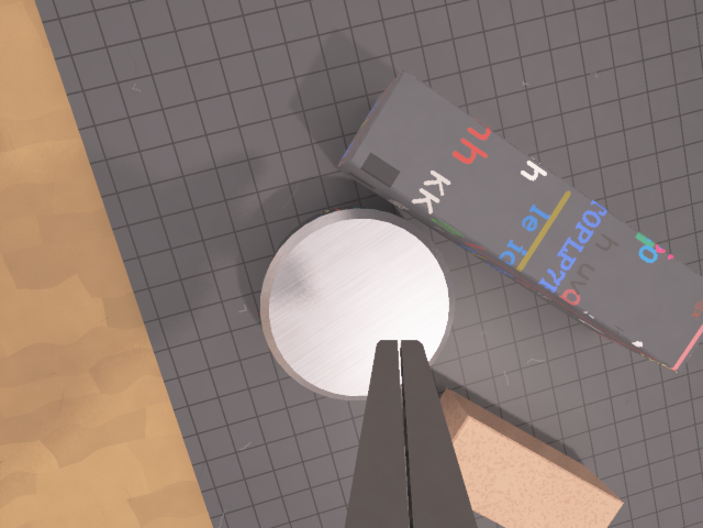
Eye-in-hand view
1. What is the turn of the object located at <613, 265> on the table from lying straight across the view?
32°
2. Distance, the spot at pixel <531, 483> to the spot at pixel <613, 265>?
0.111 m
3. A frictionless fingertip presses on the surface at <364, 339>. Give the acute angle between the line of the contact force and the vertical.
0°
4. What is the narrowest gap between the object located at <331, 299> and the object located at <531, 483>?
0.029 m
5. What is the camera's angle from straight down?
11°
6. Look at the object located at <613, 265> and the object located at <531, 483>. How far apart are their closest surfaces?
0.064 m
